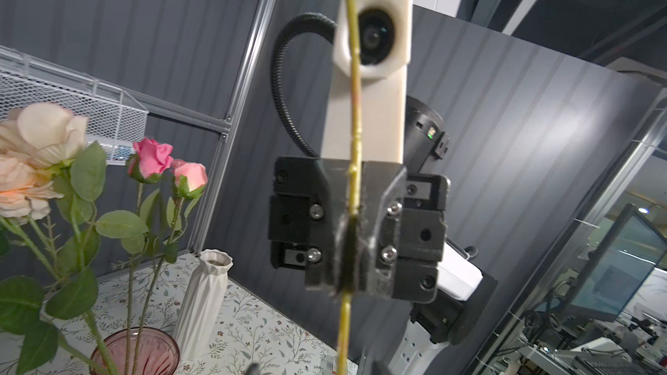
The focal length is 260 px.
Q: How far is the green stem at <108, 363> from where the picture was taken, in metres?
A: 0.316 m.
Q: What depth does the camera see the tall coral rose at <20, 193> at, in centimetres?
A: 24.7 cm.
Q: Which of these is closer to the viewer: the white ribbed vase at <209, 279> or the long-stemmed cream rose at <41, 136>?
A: The long-stemmed cream rose.
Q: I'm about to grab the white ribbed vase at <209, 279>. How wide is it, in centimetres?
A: 7.7 cm.
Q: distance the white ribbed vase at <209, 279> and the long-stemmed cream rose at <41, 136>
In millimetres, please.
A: 354 mm.
